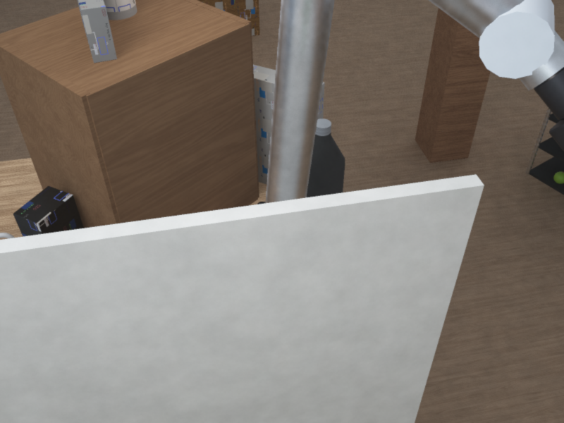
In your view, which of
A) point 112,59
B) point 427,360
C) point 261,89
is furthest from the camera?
point 261,89

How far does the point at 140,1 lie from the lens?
3.654 feet

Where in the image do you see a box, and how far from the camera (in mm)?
[97, 29], 894 mm

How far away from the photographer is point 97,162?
0.932 meters

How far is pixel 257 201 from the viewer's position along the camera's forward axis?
4.293ft

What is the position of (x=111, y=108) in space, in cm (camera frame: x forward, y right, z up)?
(89.1, -26.6, 16.1)

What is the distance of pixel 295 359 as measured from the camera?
0.792 meters

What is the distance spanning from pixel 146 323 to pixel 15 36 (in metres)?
0.627

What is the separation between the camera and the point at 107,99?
0.879m

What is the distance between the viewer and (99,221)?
3.526ft

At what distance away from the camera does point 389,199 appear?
24.61 inches

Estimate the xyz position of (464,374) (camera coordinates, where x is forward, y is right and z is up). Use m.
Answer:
(2.037, 0.649, -0.581)

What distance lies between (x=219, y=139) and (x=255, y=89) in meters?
0.152

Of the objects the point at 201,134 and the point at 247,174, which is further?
the point at 247,174

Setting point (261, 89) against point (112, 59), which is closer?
point (112, 59)

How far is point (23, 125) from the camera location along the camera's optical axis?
1097 mm

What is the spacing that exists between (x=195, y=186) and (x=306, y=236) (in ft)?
1.753

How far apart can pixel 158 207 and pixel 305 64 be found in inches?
18.38
